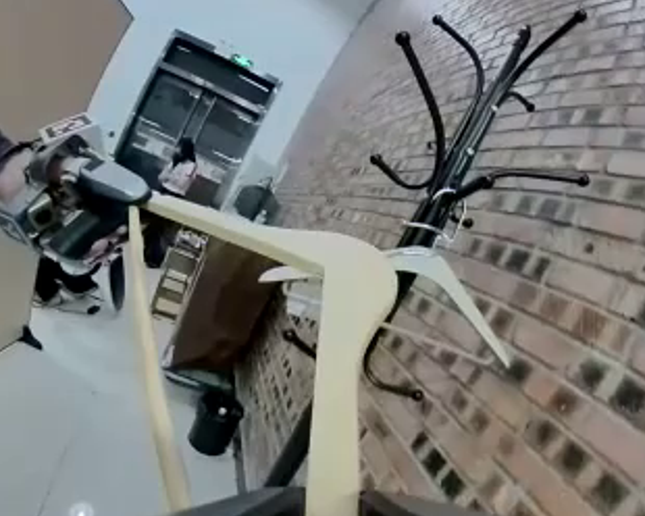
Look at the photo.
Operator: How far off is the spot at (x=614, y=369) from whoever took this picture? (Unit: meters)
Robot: around 0.327 meters
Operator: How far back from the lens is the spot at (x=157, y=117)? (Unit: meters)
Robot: around 4.719 meters
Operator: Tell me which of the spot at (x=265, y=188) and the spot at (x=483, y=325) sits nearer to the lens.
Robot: the spot at (x=483, y=325)
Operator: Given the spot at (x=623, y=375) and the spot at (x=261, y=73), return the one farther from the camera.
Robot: the spot at (x=261, y=73)
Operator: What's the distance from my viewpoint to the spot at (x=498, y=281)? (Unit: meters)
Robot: around 0.595 meters
